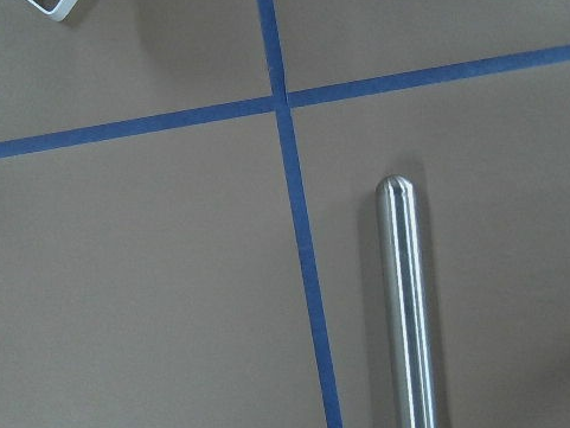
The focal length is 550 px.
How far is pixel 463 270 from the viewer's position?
1.161ft

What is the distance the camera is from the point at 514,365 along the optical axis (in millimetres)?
356

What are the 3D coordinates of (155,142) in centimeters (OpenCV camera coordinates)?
(-8.2, -4.5, 34.8)

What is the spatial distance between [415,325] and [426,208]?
0.243ft

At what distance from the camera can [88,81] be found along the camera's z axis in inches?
13.61

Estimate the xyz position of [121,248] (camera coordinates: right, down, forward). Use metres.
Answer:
(-0.104, 0.022, 0.349)

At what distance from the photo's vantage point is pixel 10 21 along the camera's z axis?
1.128 ft

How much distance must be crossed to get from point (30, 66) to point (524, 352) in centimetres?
36.3

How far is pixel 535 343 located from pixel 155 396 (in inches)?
9.72

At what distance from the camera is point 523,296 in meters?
0.355

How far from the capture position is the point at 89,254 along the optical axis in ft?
1.144

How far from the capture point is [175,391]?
0.352m

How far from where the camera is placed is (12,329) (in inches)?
13.74

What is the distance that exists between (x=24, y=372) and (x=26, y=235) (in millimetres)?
90

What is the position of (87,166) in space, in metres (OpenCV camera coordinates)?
(-0.125, -0.030, 0.347)

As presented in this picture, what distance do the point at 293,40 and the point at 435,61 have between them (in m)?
0.089

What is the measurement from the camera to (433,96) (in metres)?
0.350
